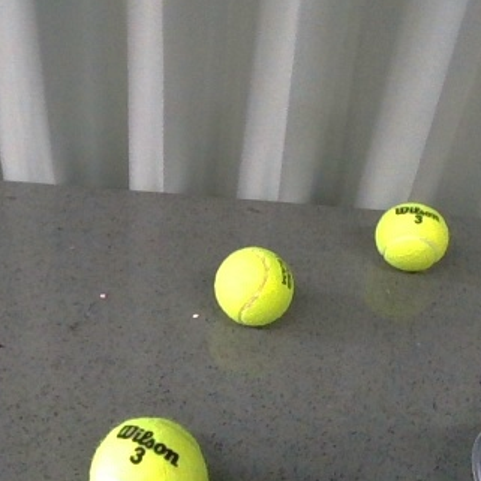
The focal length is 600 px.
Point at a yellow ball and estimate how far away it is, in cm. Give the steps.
Pixel: (411, 230)
Endpoints: (376, 236), (448, 236)
Size in the image = 448 - 376 = 72 px
Actual size ~ 6.7 cm
Depth = focal length * actual size / size in the image = 600 * 6.7 / 72 = 55.8 cm
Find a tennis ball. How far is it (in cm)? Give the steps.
Pixel: (147, 469)
Endpoints: (90, 480), (207, 480)
Size in the image = 207 - 90 = 117 px
Actual size ~ 6.7 cm
Depth = focal length * actual size / size in the image = 600 * 6.7 / 117 = 34.4 cm
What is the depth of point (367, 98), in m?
0.66
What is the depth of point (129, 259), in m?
0.60
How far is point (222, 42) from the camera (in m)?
0.63
